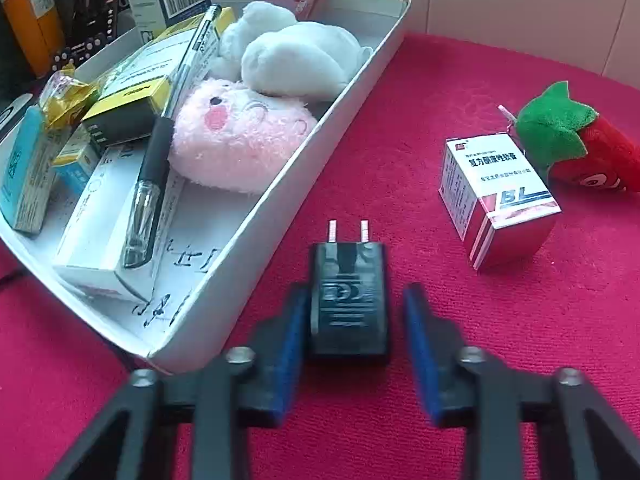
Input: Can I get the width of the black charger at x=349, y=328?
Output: 2.6 cm
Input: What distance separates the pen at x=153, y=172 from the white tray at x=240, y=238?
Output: 5.4 cm
